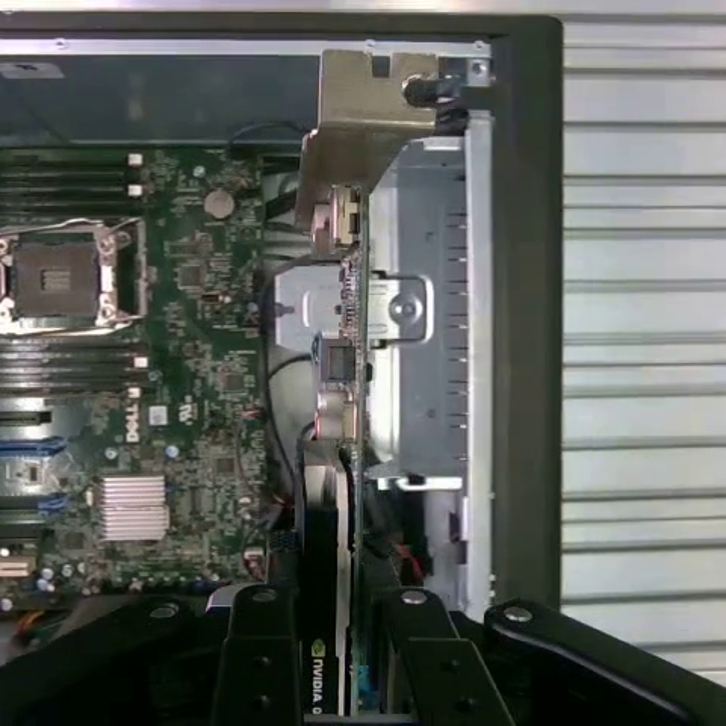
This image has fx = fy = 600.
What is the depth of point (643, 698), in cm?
7.8
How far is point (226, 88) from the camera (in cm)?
31.3
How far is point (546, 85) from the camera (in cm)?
26.9
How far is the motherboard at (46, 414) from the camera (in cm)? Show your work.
Real span ≈ 31.2 cm
Edge pixels: (42, 150), (49, 605)
Span in pixels = √((49 − 42)² + (605 − 150)²) = 455 px
Distance = focal length × real span / span in pixels = 600 × 31.2 / 455 = 41.1 cm
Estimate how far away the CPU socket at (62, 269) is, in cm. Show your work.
Real span ≈ 7.7 cm
Edge pixels: (62, 223), (64, 335)
Span in pixels = √((64 − 62)² + (335 − 223)²) = 112 px
Distance = focal length × real span / span in pixels = 600 × 7.7 / 112 = 41.2 cm
